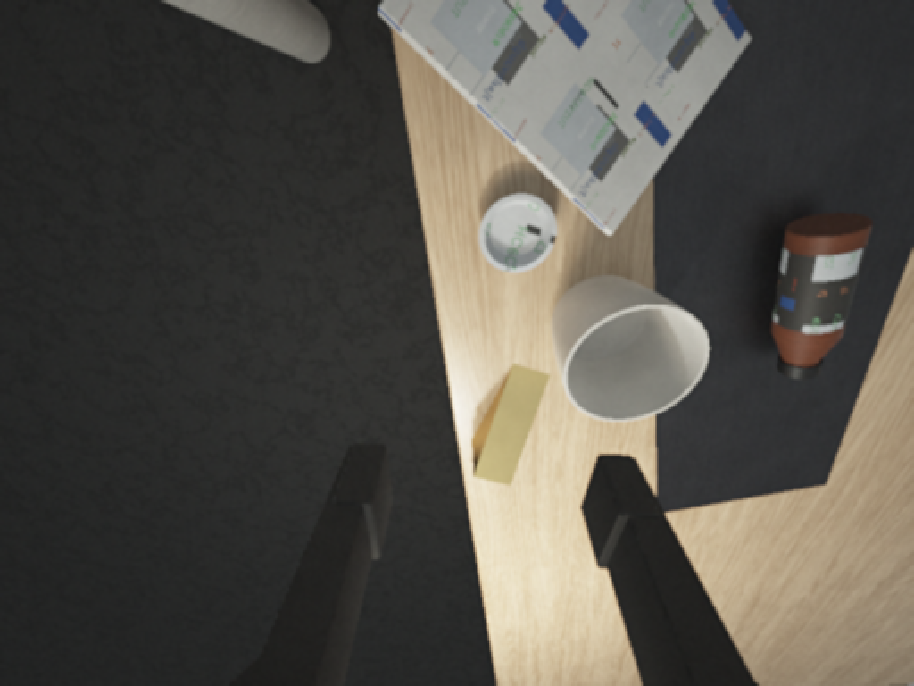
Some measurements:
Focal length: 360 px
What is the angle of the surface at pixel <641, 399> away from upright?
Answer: About 4 deg
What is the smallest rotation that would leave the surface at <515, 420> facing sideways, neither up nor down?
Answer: About 66 deg
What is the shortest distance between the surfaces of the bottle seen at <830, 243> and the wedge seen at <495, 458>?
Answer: About 19.8 cm
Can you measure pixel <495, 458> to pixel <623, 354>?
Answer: About 16.3 cm
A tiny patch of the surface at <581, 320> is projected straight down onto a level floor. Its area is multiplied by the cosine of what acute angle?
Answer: About 86 deg
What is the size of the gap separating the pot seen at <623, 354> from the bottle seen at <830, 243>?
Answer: About 9.6 cm
